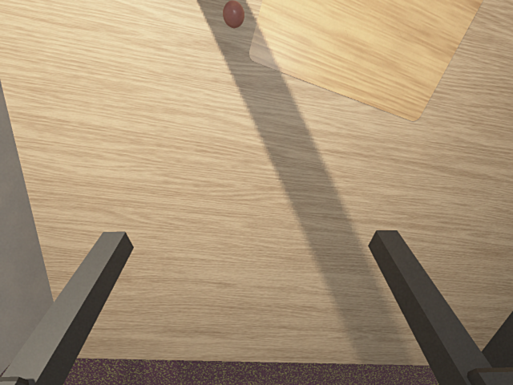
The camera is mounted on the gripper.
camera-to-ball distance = 23.9 cm
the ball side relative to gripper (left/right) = left
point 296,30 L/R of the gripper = right
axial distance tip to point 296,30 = 27.4 cm
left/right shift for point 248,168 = 0.7 cm to the left
